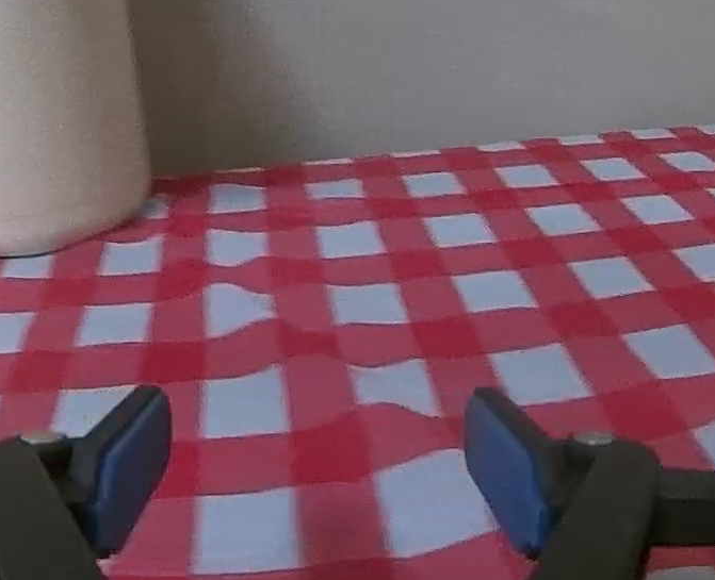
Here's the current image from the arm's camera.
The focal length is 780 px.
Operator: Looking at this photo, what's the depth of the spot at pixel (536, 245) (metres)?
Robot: 0.377 m
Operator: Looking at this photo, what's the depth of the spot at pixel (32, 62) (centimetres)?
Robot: 34.4 cm
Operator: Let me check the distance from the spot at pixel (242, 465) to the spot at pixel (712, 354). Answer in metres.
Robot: 0.179 m
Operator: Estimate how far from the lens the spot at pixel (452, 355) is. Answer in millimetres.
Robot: 298 mm
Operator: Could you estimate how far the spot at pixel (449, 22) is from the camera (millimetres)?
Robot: 494 mm
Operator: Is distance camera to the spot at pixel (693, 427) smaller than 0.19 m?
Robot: No
